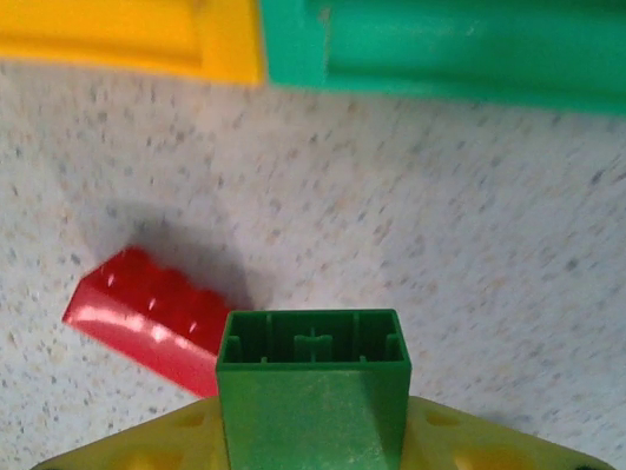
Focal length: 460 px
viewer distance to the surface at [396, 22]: 108 millimetres
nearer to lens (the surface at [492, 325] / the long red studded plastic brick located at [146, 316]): The long red studded plastic brick located at [146, 316]
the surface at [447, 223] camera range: 167 millimetres
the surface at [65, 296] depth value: 187 millimetres
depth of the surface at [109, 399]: 201 millimetres
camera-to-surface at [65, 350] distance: 195 millimetres
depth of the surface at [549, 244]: 167 millimetres
